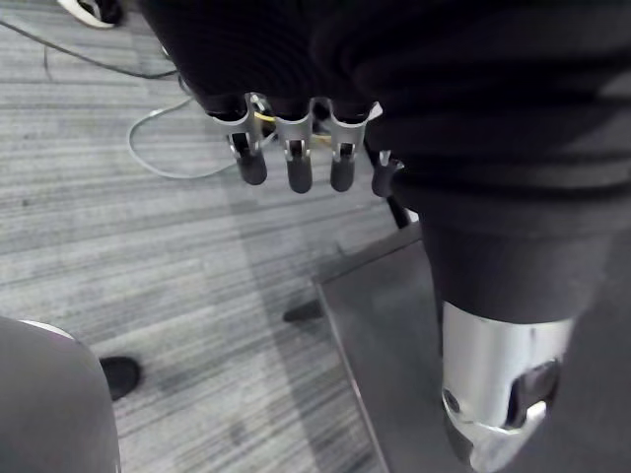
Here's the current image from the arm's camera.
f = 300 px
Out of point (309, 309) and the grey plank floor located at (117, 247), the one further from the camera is point (309, 309).
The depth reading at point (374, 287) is thirty-two centimetres.
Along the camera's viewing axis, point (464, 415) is six centimetres out.
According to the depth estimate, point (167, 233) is fifty-nine centimetres from the camera.
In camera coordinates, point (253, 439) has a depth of fifty-five centimetres.
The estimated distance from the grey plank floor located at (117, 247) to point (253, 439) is forty-three centimetres.
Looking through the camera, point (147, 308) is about fifty-three centimetres away.
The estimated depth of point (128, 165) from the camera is sixty centimetres.
